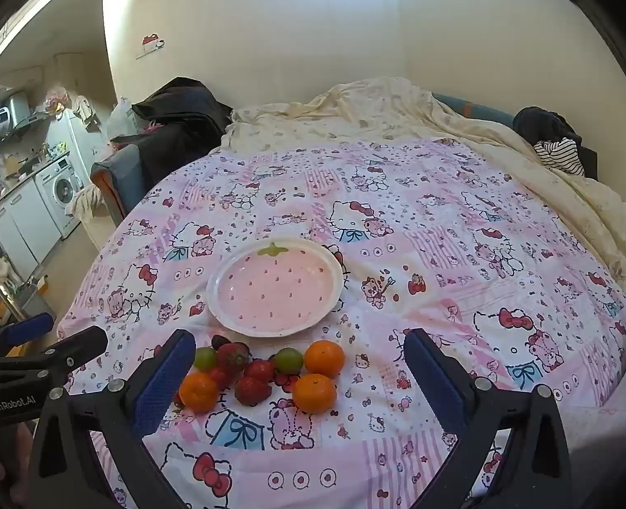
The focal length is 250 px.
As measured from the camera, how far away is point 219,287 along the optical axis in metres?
0.364

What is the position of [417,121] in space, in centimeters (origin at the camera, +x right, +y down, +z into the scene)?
(55.3, -69.7, 111.5)

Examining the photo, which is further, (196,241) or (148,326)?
(196,241)

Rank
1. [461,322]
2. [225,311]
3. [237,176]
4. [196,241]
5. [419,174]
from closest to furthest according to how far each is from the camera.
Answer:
[461,322]
[225,311]
[196,241]
[419,174]
[237,176]

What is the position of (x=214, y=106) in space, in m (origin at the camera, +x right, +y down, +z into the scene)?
(-0.541, -0.838, 1.169)

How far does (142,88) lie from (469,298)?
1971mm

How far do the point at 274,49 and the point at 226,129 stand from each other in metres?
0.671

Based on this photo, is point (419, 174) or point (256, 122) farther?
point (256, 122)

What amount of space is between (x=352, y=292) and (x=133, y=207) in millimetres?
604

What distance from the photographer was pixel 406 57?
4.213ft

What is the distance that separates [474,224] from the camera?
0.428 meters

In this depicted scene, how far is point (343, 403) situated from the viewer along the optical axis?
0.739 ft

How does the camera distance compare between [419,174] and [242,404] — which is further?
[419,174]

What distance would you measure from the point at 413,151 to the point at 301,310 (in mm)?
704

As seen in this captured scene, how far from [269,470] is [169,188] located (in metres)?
0.635

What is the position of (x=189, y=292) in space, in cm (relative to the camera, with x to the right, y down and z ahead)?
(-19.6, 6.0, 36.7)

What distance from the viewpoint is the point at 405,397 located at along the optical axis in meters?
0.216

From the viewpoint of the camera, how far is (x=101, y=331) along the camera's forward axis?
0.114m

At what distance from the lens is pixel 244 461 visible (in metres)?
0.170

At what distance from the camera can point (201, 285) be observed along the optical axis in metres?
0.371

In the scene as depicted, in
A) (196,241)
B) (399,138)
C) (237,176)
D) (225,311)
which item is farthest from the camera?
(399,138)

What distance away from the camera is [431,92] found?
116.2cm

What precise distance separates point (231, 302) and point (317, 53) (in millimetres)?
1666
